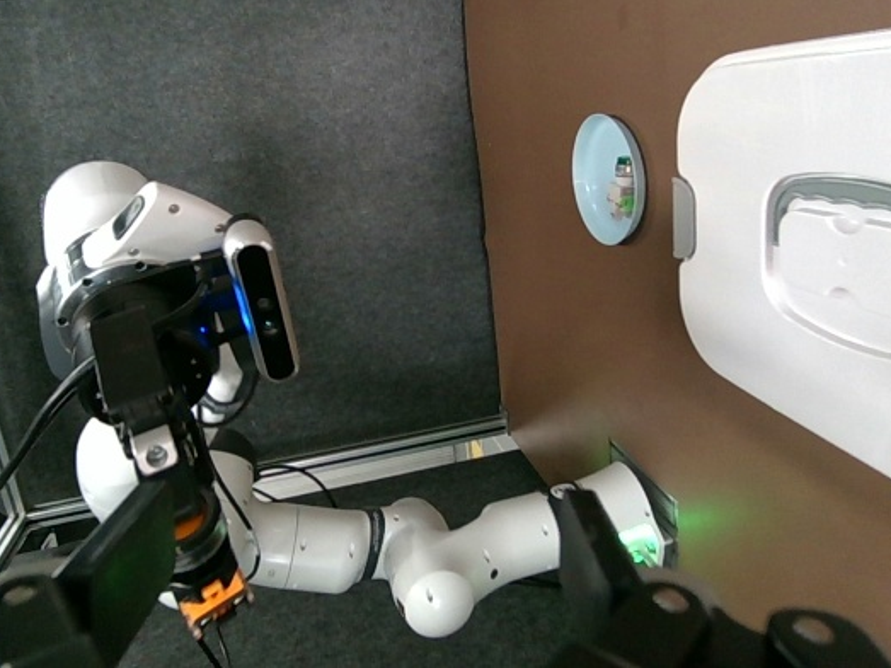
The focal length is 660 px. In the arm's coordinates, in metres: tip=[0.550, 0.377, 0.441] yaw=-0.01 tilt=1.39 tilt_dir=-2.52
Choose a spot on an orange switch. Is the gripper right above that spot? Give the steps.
Orange switch: pixel (206, 597)
Spot straight below the gripper: right of the image
Error right in the image ~ -0.085 m
Error up in the image ~ -0.223 m
Image right, in the arm's axes = (cos(yaw), sin(yaw)) = (cos(-0.01), sin(-0.01)) = (1.000, -0.010)
Image up, in the arm's axes = (-sin(yaw), cos(yaw)) = (0.010, 1.000)
Move = error right * image right + error up * image up = -0.085 * (1.000, -0.010) + (-0.223) * (0.010, 1.000) = (-0.087, -0.222) m
New position = tip + move = (0.550, 0.377) + (-0.087, -0.222) = (0.463, 0.155) m
Length of the move = sqrt((-0.087)**2 + (-0.222)**2) = 0.238 m
Lined up (within 0.02 m)? 0.238 >= 0.02, so no
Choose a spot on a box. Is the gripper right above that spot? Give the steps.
Box: pixel (822, 276)
Spot straight below the gripper: right of the image
Error right in the image ~ -0.132 m
Error up in the image ~ -0.111 m
Image right, in the arm's axes = (cos(yaw), sin(yaw)) = (cos(-0.01), sin(-0.01)) = (1.000, -0.010)
Image up, in the arm's axes = (-sin(yaw), cos(yaw)) = (0.010, 1.000)
Move = error right * image right + error up * image up = -0.132 * (1.000, -0.010) + (-0.111) * (0.010, 1.000) = (-0.133, -0.110) m
New position = tip + move = (0.550, 0.377) + (-0.133, -0.110) = (0.417, 0.267) m
Length of the move = sqrt((-0.133)**2 + (-0.110)**2) = 0.173 m
Lined up (within 0.02 m)? 0.173 >= 0.02, so no
